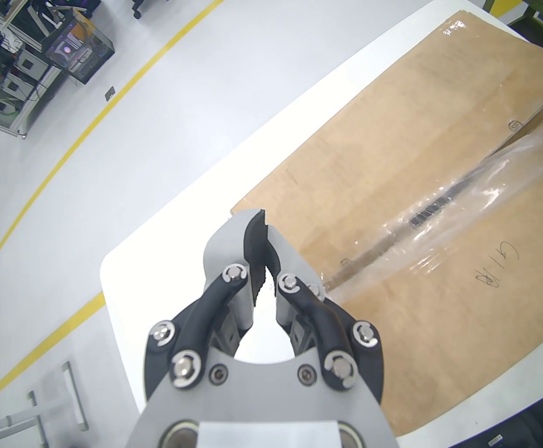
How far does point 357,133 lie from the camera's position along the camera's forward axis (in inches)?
7.76

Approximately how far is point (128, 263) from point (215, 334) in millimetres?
520

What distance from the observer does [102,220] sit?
4.758ft

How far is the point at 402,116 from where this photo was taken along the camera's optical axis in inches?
7.32

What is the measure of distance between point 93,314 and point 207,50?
200.3 cm

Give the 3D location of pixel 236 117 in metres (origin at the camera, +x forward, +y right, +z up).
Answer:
(1.234, -0.207, 0.633)

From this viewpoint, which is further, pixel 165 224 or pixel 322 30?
pixel 322 30

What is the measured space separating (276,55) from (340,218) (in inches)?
56.62

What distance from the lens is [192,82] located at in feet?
4.612

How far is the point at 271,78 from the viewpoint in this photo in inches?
47.44

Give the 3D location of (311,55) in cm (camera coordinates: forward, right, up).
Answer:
(115.0, 22.5, 94.8)

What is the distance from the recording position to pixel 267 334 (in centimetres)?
34.9

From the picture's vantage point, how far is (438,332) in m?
0.152

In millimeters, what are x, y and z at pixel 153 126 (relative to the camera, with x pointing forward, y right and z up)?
(1452, -852, 703)

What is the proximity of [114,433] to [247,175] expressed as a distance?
181.6 centimetres

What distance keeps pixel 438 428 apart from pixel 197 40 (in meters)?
2.187

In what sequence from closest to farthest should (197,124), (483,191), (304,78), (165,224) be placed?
(483,191) → (165,224) → (304,78) → (197,124)

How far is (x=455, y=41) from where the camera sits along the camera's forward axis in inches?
7.02

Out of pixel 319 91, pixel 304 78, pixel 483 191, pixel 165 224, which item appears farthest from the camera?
pixel 304 78

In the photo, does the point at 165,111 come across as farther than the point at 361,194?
Yes

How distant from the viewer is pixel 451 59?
0.583ft

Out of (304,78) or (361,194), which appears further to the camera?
(304,78)

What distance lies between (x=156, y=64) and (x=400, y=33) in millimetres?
1909
